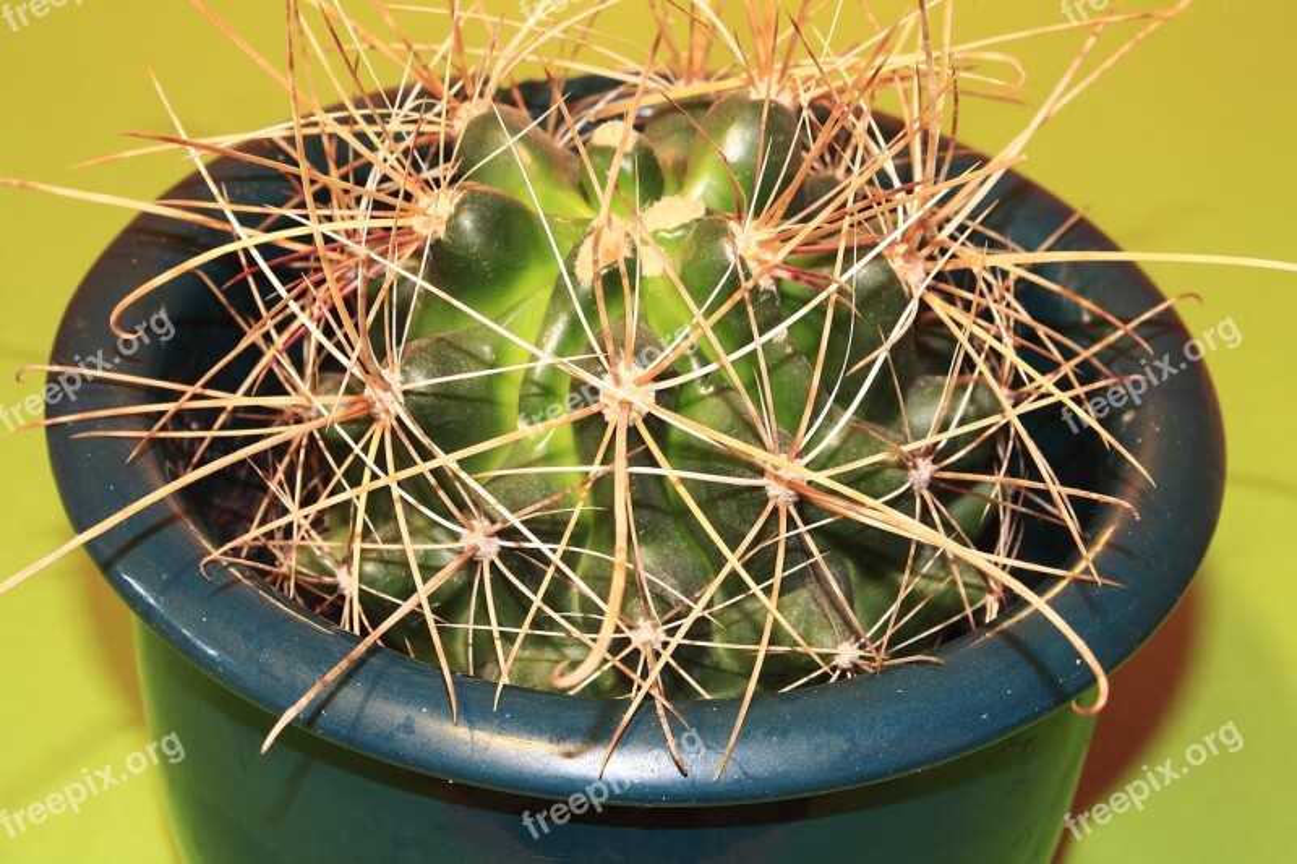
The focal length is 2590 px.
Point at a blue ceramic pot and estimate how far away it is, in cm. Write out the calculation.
Location: (552, 746)
Opposite edges: (138, 649), (1127, 657)
Size in pixels = sqrt((1127 - 138)**2 + (657 - 649)**2) = 989 px
Physical size ~ 10.2 cm
Distance = focal length * physical size / size in pixels = 2590 * 10.2 / 989 = 26.7 cm
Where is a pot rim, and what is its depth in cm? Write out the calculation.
Location: (582, 728)
Opposite edges: (104, 574), (1174, 598)
Size in pixels = sqrt((1174 - 104)**2 + (598 - 574)**2) = 1070 px
Physical size ~ 10.7 cm
Distance = focal length * physical size / size in pixels = 2590 * 10.7 / 1070 = 25.9 cm
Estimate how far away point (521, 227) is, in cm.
28.1
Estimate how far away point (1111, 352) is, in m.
0.312
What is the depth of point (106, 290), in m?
0.305
